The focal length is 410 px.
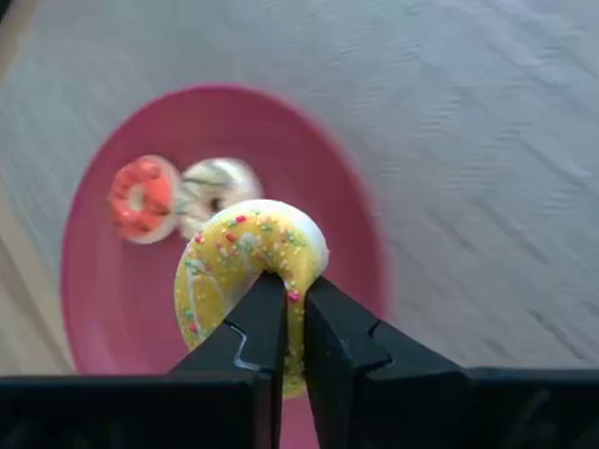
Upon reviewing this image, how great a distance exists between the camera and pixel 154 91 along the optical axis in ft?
0.814

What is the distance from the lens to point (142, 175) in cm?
22.4

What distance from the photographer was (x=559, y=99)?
16.4 centimetres

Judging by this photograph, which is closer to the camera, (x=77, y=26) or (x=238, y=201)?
(x=238, y=201)

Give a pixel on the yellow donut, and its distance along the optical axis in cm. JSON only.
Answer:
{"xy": [251, 256], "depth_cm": 10.1}

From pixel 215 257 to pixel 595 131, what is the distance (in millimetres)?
148

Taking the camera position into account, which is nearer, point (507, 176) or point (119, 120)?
point (507, 176)

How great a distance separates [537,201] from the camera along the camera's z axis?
0.165 metres

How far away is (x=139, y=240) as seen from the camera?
0.738 ft

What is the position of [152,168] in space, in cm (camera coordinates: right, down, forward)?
(-8.3, -3.1, 22.3)

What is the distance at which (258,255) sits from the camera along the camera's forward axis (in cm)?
10.1

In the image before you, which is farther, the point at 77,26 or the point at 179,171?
the point at 77,26

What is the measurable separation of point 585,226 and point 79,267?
25.7cm

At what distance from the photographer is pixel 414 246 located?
0.182 metres

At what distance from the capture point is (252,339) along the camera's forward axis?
0.220 ft

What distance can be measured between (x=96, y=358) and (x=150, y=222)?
0.089 m

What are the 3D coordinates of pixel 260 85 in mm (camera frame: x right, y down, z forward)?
(-21, -75, 217)

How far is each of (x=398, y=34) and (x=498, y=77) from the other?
4.8 cm
